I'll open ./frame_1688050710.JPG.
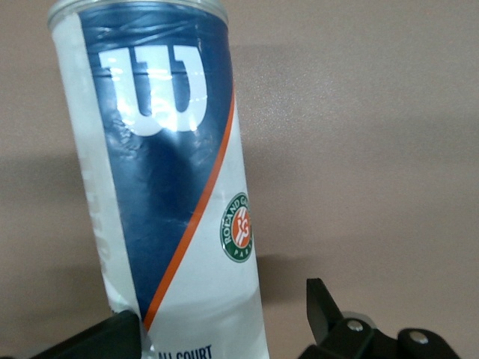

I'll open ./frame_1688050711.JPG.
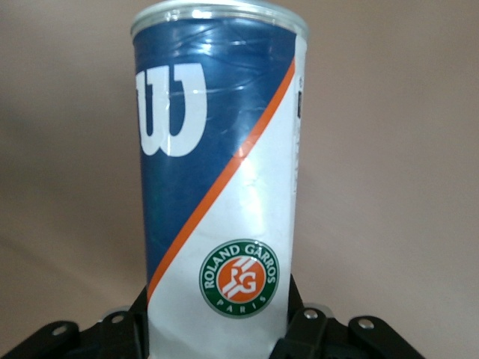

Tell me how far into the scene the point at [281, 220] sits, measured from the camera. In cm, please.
10.3 centimeters
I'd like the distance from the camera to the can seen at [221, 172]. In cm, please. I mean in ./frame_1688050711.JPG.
9.3 centimeters
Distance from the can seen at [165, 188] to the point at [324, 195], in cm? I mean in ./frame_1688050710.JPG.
11.3 centimeters
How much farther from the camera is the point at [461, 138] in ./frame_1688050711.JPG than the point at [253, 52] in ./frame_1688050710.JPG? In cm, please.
17.1 centimeters
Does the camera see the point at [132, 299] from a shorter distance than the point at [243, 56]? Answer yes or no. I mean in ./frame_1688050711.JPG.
no
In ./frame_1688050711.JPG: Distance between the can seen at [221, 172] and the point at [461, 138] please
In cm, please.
36.9 centimeters
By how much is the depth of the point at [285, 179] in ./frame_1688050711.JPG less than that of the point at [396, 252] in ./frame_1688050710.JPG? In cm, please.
9.3 centimeters
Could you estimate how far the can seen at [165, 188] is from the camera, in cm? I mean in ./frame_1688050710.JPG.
11.0 centimeters
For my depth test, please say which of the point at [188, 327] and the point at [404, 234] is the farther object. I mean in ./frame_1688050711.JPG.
the point at [404, 234]
